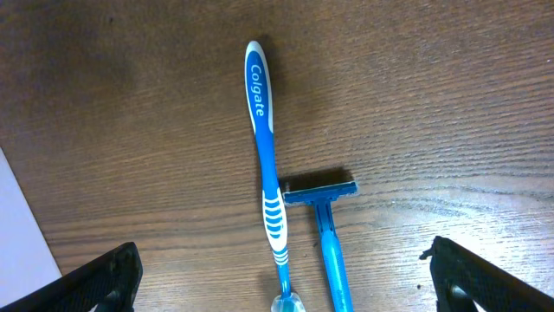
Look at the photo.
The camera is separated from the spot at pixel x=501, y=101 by 0.139 m.
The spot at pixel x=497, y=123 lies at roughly 0.142 m from the camera.
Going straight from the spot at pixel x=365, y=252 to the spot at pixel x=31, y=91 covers 0.235 m.
